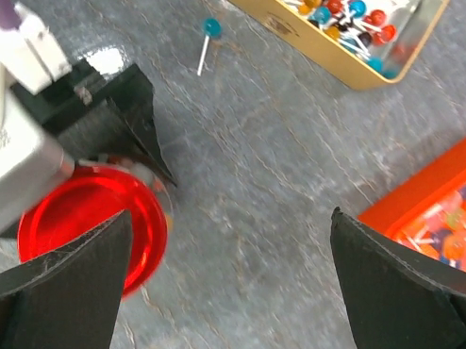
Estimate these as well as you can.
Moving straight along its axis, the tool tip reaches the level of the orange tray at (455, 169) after 117 mm.
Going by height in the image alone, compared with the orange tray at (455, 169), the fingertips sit lower.
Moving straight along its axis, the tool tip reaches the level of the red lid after 21 mm.
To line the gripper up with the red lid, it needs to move 60 mm left.
